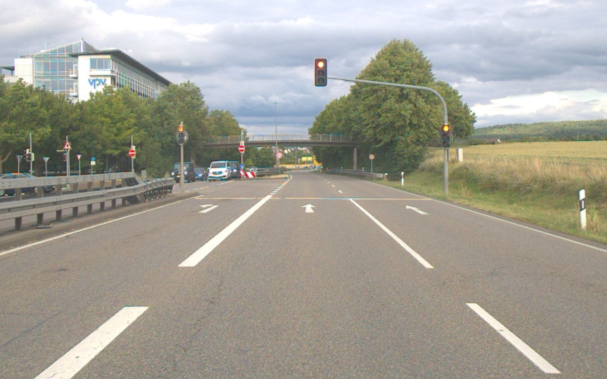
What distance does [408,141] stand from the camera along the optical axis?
74522 mm

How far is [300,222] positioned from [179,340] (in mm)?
13262

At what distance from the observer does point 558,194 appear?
31.1 meters

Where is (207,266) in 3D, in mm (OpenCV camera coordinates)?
(-1412, 1078, 11546)

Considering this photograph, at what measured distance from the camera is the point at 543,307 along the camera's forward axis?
8379 mm

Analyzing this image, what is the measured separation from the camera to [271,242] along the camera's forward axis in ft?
49.4

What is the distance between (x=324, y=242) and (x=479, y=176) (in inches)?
1246

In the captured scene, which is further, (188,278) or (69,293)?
(188,278)

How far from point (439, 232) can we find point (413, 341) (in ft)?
36.3

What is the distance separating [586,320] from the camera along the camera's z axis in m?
7.64

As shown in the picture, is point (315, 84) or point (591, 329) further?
point (315, 84)

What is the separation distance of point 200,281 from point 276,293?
1.41 meters

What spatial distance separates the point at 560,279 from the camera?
1044cm

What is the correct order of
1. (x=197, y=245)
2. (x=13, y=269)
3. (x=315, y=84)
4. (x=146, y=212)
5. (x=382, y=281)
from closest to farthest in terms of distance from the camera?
(x=382, y=281), (x=13, y=269), (x=197, y=245), (x=146, y=212), (x=315, y=84)

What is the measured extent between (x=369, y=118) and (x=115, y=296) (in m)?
68.5

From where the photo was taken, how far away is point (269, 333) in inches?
279

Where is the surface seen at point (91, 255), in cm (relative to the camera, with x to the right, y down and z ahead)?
(-345, 103, 1282)

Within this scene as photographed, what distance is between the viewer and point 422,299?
881cm

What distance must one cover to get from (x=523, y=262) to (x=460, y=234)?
4625mm

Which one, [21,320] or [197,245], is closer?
[21,320]

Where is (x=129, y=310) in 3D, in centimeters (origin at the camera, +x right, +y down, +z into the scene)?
(-178, 119, 806)

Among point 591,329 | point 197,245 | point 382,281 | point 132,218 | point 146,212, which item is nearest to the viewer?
point 591,329

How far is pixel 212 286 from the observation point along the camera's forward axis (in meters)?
9.66
